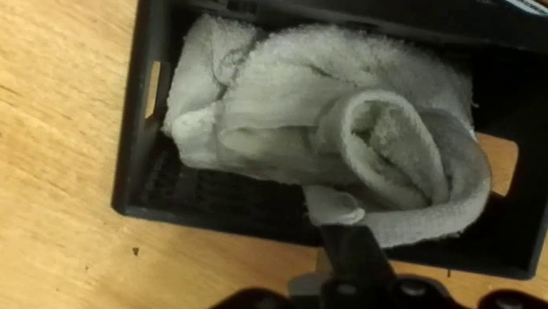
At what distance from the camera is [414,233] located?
0.183 metres

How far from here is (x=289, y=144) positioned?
213mm

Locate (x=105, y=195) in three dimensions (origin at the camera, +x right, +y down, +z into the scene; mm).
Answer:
(-88, 22, 300)

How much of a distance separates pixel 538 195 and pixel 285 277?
0.156m

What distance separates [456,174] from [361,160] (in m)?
0.031

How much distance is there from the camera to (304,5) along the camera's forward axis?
170mm

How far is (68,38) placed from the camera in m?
0.287

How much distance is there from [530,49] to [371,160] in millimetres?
58

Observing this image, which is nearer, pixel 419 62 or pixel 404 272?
pixel 419 62

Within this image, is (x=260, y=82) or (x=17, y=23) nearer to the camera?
(x=260, y=82)

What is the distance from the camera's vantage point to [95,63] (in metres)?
0.290

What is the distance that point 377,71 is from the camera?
0.694 feet

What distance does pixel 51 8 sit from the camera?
284mm

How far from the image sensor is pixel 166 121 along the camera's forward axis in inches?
9.12

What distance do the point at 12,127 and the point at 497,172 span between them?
0.840 ft

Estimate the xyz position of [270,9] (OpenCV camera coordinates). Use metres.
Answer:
(-0.001, -0.046, 0.189)
